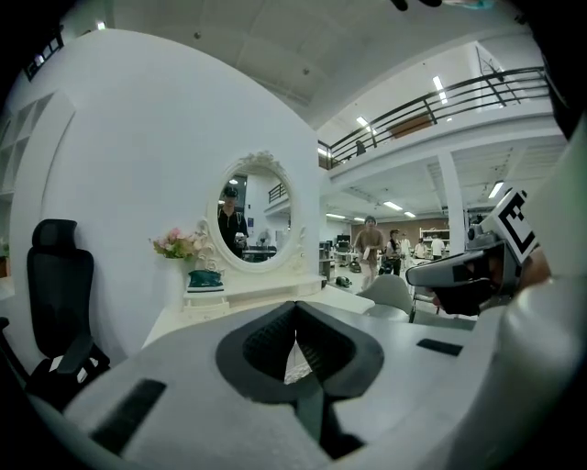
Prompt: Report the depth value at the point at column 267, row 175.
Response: Close to 84.7 centimetres.

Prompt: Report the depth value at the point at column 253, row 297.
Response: Close to 65.7 centimetres.

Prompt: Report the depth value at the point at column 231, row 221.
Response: Close to 72.3 centimetres.

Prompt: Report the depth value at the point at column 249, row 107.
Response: Close to 74.6 centimetres.

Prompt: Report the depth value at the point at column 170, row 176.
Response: Close to 52.4 centimetres.

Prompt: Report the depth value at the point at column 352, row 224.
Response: Close to 507.0 centimetres.

